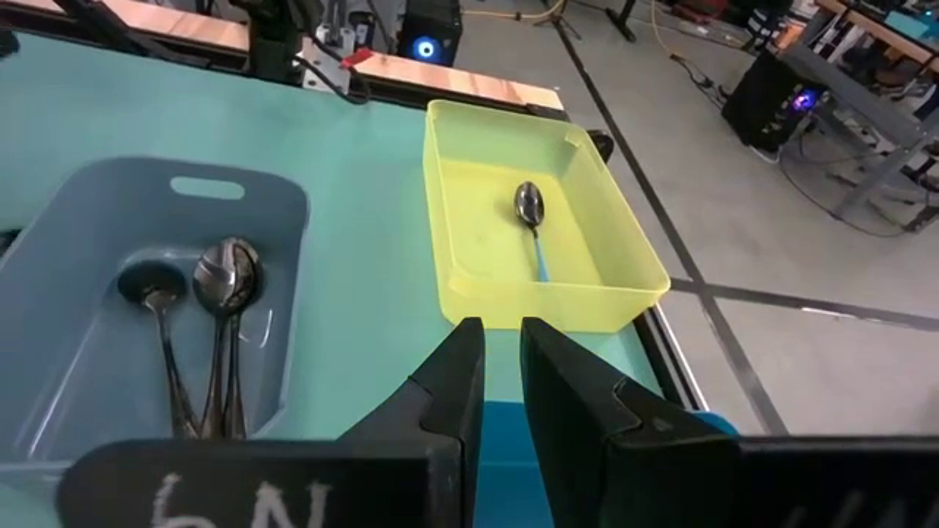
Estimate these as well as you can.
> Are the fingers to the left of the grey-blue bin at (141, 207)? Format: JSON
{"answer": false}
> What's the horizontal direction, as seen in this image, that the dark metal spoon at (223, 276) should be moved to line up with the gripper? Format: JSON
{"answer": "right"}
